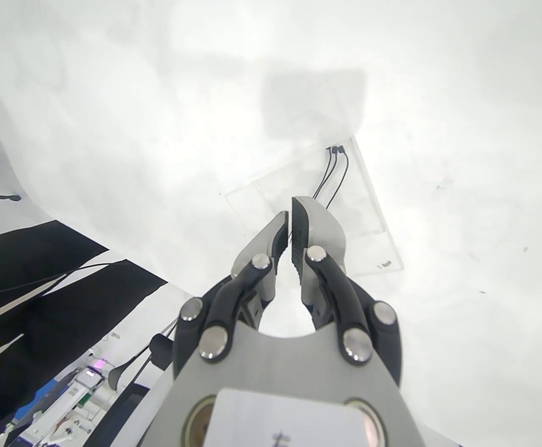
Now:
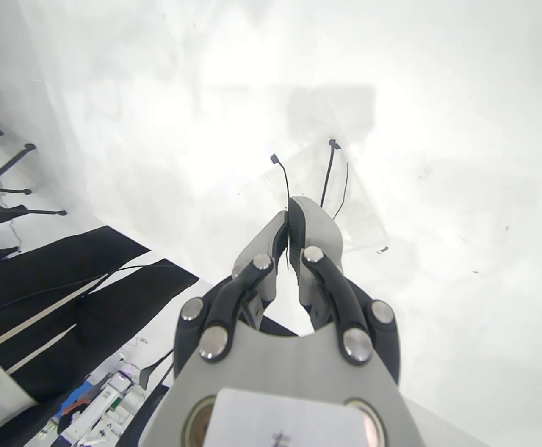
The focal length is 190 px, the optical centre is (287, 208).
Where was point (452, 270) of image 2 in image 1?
[456, 289]
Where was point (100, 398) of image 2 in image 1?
[66, 396]
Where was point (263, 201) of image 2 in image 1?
[250, 205]
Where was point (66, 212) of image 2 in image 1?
[19, 197]
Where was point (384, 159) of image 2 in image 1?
[398, 165]
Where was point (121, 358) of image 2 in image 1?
[90, 353]
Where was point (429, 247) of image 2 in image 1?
[436, 264]
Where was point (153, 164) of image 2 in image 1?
[111, 153]
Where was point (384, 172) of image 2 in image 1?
[396, 180]
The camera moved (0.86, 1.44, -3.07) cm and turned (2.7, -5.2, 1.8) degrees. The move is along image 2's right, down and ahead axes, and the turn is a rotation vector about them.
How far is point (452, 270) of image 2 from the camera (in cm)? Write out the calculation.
Same point in image 1: (456, 289)
Lens distortion: small
With the camera's turn undone = (456, 289) rotated by (-2.7, 5.2, -1.8) degrees = (497, 302)
Shift in x = 497 − 452 = 45 px
Pixels from centre = 497 − 287 = 210 px
Depth = (focal length × move right − pixels from centre × move ahead) / shift = (190 × 0.86 − 210 × (-3.07)) / 45 = (163.4 − (-644.7)) / 45 = 808.1 / 45 = 18.0 cm
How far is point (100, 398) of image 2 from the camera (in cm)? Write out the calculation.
Same point in image 1: (66, 396)
Lens distortion: too large to triangulate
Depth by eye ≈ 278.3 cm
